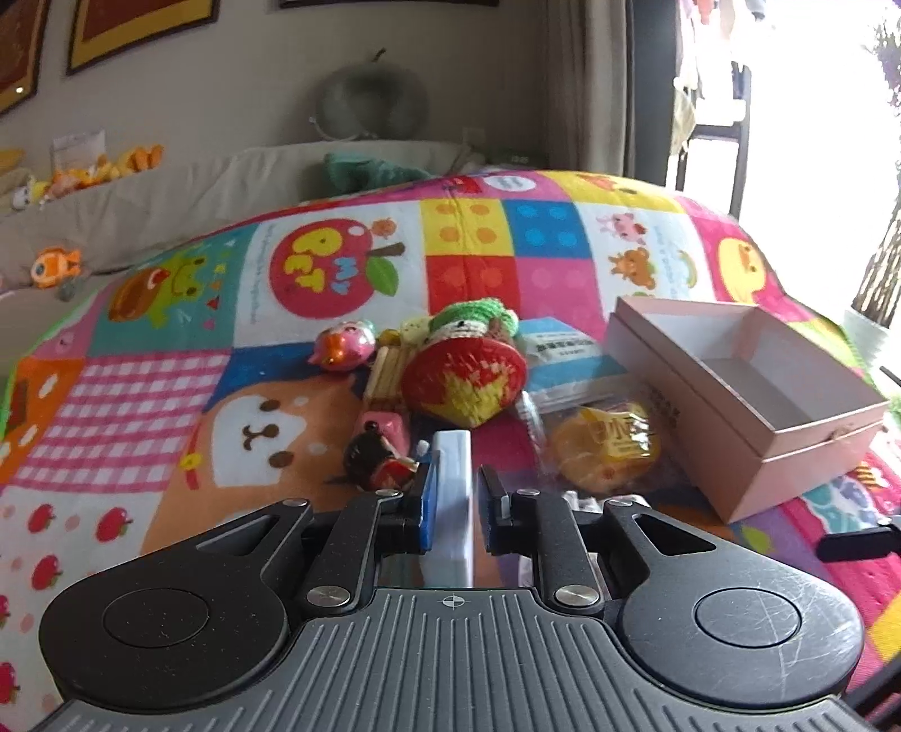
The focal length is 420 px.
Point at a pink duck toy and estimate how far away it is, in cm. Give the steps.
Position in the image: (344, 349)
Endpoints: (313, 348), (376, 345)
Size in pixels = √((376 − 313)² + (348 − 345)²) = 63 px
True size ≈ 5.0 cm
Distance from the camera = focal length × true size / size in pixels = 420 × 5.0 / 63 = 33.3 cm
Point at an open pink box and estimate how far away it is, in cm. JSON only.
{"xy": [743, 405], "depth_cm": 19.3}
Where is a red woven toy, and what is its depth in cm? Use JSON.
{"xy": [462, 377], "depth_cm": 24.0}
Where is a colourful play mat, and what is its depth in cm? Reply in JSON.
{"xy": [142, 395], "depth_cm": 31.4}
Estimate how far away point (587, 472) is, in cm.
21.8
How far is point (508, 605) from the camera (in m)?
0.061
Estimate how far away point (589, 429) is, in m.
0.224
